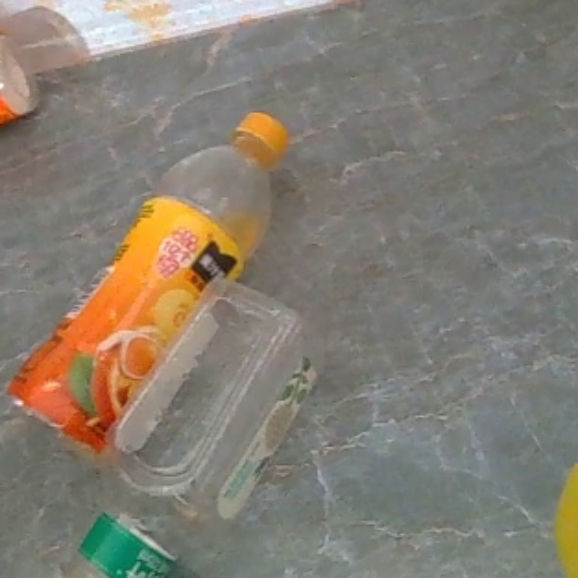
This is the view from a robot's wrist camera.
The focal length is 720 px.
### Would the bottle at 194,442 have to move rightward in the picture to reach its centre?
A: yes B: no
A: yes

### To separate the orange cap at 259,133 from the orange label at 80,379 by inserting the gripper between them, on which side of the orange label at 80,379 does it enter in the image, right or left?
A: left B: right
B: right

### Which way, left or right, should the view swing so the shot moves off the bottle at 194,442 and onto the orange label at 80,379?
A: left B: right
A: left

